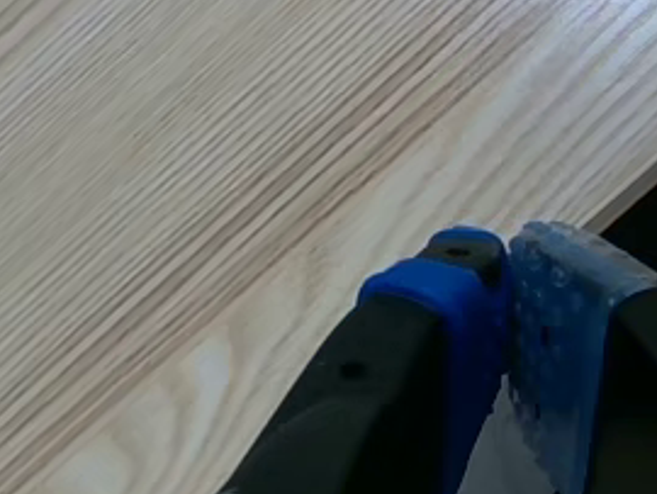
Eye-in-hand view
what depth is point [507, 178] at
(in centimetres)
19.6 centimetres

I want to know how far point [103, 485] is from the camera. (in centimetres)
21.7 centimetres

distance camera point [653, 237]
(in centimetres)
38.6 centimetres

